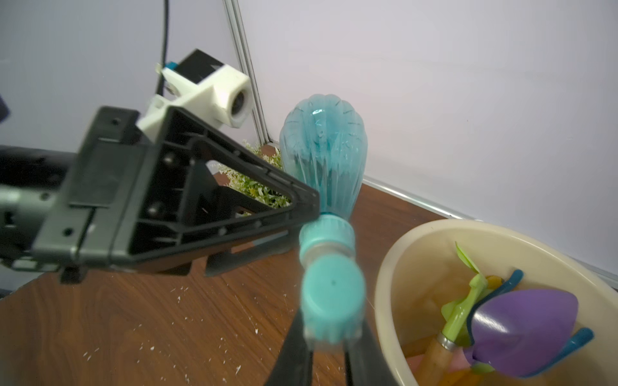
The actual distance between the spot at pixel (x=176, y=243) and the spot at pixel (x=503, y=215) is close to 0.560 m.
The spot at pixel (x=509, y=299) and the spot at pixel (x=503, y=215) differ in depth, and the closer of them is the spot at pixel (x=509, y=299).
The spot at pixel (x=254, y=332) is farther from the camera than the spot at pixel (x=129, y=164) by 0.261 m.
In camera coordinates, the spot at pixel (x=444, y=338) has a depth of 0.239 m.
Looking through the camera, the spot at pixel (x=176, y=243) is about 0.098 m away.
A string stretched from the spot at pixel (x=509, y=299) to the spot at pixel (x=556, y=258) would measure 0.062 m.
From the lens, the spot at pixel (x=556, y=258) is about 0.222 m away.
